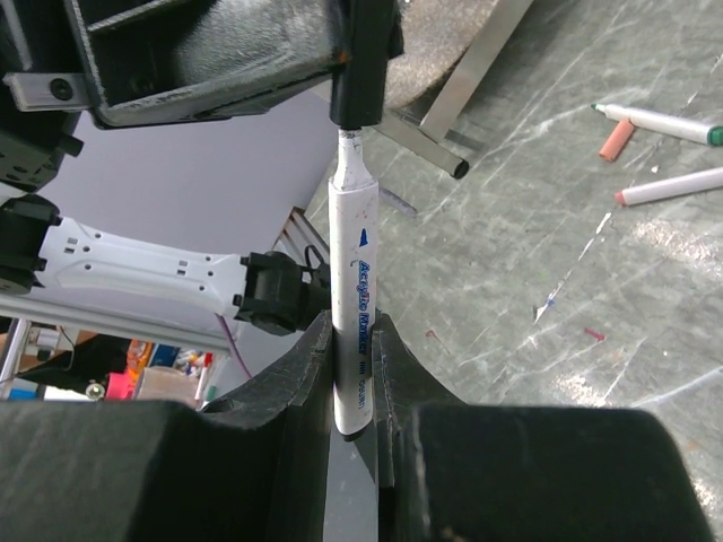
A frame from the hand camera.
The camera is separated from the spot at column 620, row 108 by 0.35 metres.
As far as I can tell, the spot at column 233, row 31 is 0.10 metres from the camera.
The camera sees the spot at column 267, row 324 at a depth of 0.51 metres.
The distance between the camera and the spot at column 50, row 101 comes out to 0.12 metres.
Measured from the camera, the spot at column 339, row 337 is 0.13 metres away.
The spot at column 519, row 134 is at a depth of 0.44 metres.
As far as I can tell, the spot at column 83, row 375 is 1.28 metres from the camera.
